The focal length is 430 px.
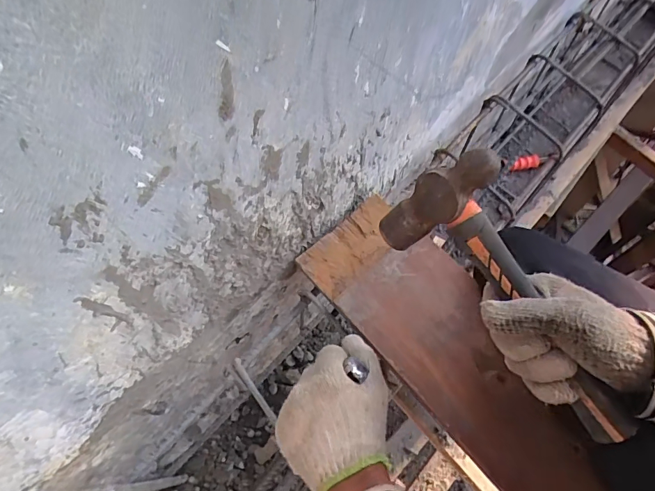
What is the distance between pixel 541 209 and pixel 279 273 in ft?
2.385

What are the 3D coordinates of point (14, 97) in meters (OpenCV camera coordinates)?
(-0.144, -0.068, 0.209)

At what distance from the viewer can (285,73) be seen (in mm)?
331

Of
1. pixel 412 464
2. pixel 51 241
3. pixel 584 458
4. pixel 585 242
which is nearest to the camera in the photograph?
pixel 51 241

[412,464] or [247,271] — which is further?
[412,464]

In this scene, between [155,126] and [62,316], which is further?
[62,316]

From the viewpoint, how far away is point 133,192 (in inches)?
11.62

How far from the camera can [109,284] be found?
0.333 metres

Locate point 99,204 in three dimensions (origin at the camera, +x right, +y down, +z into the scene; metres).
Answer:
(-0.142, -0.026, 0.281)

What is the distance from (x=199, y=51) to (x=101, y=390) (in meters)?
0.325

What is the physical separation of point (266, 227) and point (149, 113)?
19.9 cm

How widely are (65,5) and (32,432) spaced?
344mm

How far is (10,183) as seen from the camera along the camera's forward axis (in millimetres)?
232

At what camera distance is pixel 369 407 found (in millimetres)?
374

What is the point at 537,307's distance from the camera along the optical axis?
312 millimetres

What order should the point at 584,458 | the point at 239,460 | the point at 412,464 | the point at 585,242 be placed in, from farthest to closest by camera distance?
the point at 585,242 > the point at 412,464 > the point at 239,460 > the point at 584,458

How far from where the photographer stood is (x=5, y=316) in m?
0.283

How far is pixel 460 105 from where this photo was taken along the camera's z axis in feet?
2.154

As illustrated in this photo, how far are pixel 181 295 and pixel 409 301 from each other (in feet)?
0.820

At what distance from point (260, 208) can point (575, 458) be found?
0.400 m

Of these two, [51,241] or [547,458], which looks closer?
[51,241]

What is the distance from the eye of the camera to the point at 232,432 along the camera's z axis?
0.754 meters

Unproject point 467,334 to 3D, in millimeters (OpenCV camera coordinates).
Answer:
(156, 100, 472)
